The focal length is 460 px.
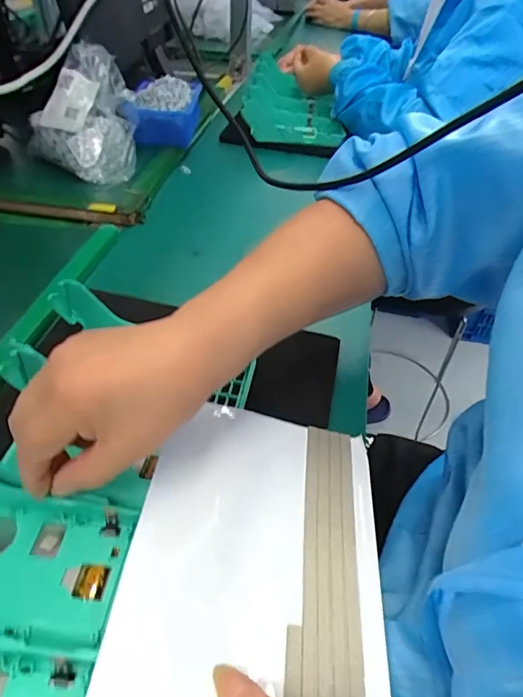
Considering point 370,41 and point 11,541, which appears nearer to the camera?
point 11,541

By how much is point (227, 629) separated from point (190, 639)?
0.019 m

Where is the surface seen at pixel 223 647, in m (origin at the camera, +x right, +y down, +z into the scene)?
(-0.019, 0.150, 0.230)

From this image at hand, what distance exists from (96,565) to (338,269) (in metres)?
0.228

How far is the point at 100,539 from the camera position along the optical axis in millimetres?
278

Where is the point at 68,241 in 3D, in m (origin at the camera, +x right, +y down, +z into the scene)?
(-0.222, -0.123, 0.530)

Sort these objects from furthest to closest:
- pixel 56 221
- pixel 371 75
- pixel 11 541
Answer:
pixel 371 75 > pixel 56 221 > pixel 11 541

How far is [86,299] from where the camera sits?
0.371m

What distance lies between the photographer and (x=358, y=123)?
69.7 cm

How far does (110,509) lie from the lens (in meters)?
0.275

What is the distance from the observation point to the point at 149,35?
81.0 cm

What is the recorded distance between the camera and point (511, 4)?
22.52 inches

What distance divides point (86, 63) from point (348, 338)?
51.8cm

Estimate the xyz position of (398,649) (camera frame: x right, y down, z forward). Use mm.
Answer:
(82, 181, 276)

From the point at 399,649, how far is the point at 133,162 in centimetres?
62.9

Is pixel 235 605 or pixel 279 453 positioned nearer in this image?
pixel 235 605

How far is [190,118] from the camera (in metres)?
0.677

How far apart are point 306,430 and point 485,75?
57.0cm

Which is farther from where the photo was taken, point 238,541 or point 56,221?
point 56,221

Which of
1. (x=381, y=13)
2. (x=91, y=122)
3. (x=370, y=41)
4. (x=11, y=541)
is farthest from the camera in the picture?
(x=381, y=13)

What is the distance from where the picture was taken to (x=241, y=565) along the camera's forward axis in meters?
0.262

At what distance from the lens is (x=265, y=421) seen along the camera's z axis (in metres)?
0.339

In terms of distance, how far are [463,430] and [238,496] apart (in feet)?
0.535
